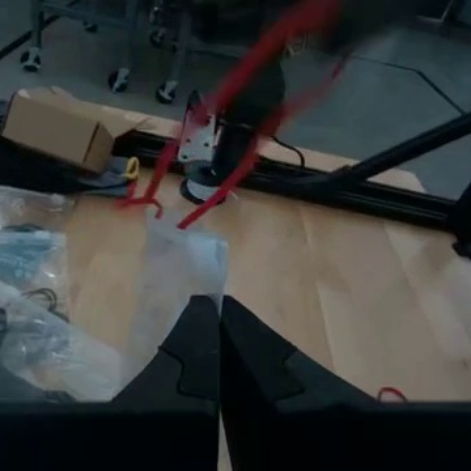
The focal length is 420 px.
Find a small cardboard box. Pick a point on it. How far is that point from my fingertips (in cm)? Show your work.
Where the fingertips would meet: pixel (217, 313), depth ~ 11.0 cm
Small cardboard box: pixel (58, 124), depth ~ 47.2 cm
Ahead = object depth - fingertip depth = 47.2 - 11.0 = 36.2 cm
Right of the fingertips ~ -14.4 cm
Down from the fingertips ~ -14.7 cm
Distance = sqrt(ahead**2 + right**2 + down**2) = sqrt(36.2**2 + (-14.4)**2 + (-14.7)**2) = 41.6 cm
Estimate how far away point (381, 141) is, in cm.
281.2
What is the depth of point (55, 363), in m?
0.35
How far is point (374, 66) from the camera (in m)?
4.30
